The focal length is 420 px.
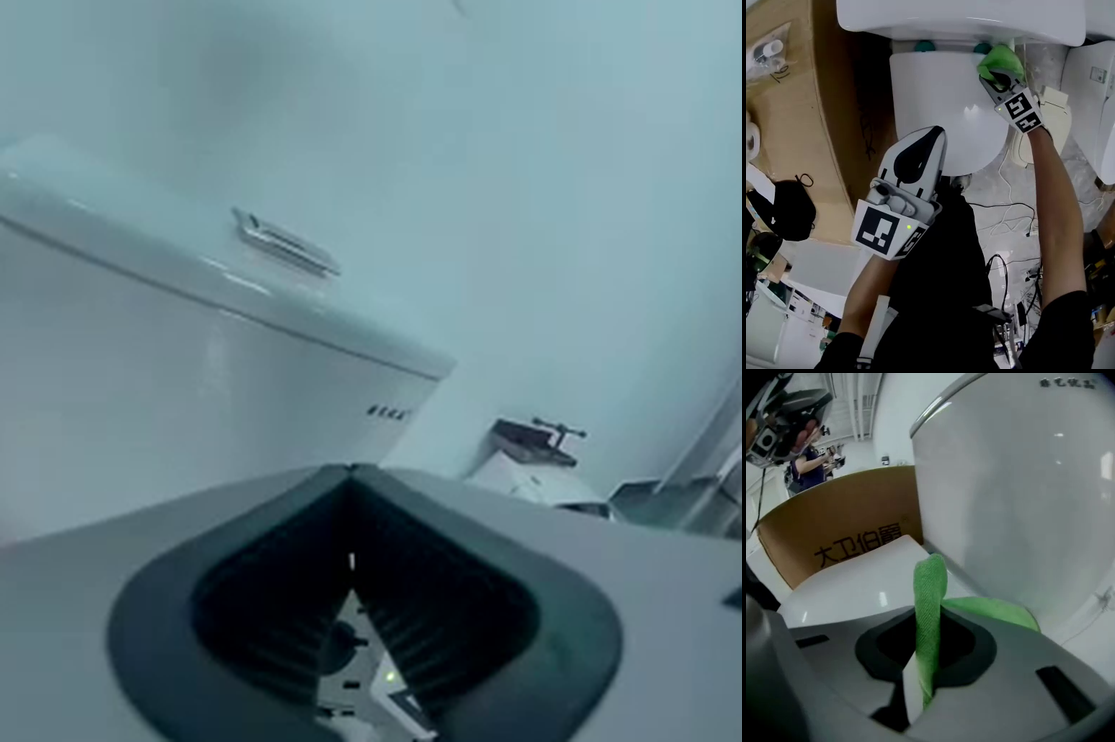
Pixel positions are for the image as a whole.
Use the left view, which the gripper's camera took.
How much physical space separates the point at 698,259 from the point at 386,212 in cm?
109.3

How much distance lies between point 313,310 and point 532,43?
1.625ft

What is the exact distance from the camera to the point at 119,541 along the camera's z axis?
0.250 ft

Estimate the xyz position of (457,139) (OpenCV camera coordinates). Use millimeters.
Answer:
(113, -284, 471)

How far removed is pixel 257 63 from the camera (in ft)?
1.06

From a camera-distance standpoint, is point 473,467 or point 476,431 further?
point 473,467

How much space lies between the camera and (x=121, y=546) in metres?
0.07

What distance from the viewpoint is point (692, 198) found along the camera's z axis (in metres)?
0.85

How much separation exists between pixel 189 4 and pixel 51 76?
0.465 ft

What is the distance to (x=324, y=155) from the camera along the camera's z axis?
410mm

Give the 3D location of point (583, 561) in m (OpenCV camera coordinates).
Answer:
(0.041, 0.038, 0.079)

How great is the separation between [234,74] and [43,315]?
28.8 cm

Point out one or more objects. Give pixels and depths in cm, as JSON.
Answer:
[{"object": "tank", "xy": [164, 360], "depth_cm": 23.6}]

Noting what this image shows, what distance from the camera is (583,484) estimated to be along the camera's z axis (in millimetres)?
969

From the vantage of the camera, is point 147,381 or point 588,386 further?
point 588,386

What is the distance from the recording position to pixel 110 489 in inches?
10.94

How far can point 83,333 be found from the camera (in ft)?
0.67
